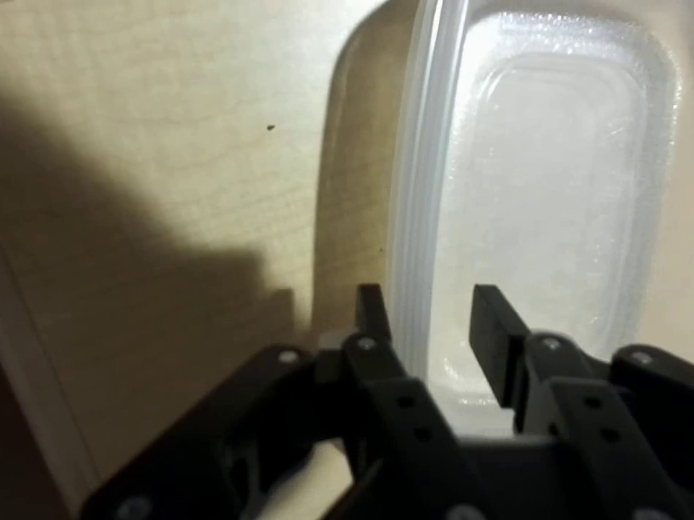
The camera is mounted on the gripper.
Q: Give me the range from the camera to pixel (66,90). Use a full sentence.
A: The distance between the lens and pixel (66,90) is 19.8 centimeters.
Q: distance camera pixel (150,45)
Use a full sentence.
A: The depth of pixel (150,45) is 20.1 centimeters.
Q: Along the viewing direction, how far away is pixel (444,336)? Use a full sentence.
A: From the lens, pixel (444,336) is about 23.7 centimeters away.
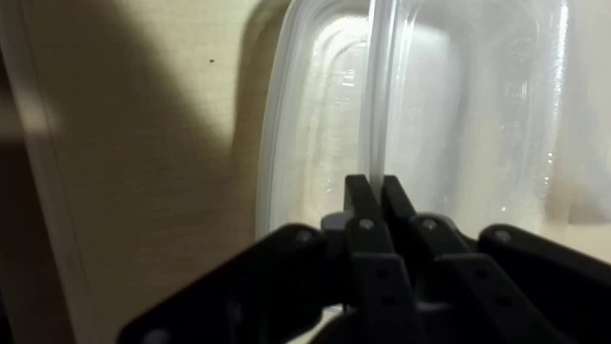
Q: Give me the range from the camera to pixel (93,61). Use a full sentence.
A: The distance between the lens and pixel (93,61) is 28.9 centimeters.
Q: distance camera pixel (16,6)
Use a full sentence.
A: The depth of pixel (16,6) is 27.4 centimeters.
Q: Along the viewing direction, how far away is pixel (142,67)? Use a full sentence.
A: From the lens, pixel (142,67) is about 29.4 centimeters away.
